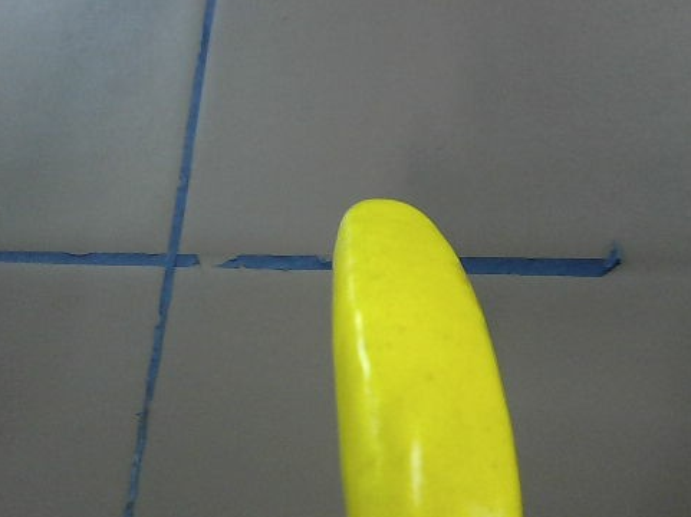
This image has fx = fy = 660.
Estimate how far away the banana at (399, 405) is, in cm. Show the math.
Physical size ≈ 3.6 cm
Opposite edges: (338, 409), (503, 400)
Size in the image = √((503 − 338)² + (409 − 400)²) = 165 px
Depth = focal length × physical size / size in the image = 660 × 3.6 / 165 = 14.4 cm
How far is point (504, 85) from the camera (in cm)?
40.8
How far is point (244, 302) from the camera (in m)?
0.456
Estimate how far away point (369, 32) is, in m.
0.461
